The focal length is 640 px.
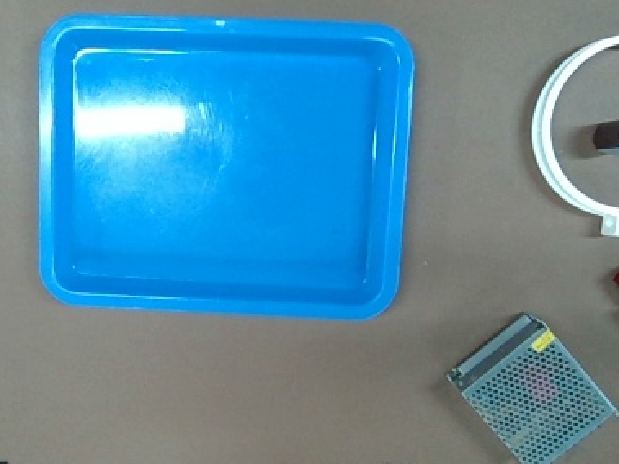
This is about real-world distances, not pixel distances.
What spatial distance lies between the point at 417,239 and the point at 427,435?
0.648 ft

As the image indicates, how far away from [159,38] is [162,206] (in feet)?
0.50

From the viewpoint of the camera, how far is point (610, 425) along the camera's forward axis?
0.65 m

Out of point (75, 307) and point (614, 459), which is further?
point (614, 459)

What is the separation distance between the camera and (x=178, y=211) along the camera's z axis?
59.7 centimetres

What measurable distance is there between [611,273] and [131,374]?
477mm

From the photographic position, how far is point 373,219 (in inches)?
23.81

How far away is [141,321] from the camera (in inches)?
23.82

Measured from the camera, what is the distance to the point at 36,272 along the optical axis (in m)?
0.59

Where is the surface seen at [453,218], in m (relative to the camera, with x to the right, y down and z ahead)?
(0.135, -0.013, 0.622)

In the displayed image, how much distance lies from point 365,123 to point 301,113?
6.0 cm

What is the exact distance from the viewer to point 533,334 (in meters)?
0.60

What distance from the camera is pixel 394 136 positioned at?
0.58 meters

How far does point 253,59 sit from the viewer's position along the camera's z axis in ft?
1.94

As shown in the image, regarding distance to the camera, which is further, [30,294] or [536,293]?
[536,293]

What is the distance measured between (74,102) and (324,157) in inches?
9.47

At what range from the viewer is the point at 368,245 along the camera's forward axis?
60.9 cm

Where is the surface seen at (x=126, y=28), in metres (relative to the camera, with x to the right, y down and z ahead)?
(-0.162, -0.180, 0.553)

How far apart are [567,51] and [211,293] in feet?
1.30

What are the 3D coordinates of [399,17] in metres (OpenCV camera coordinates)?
(0.080, -0.196, 0.600)

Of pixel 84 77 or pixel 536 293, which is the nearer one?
pixel 84 77
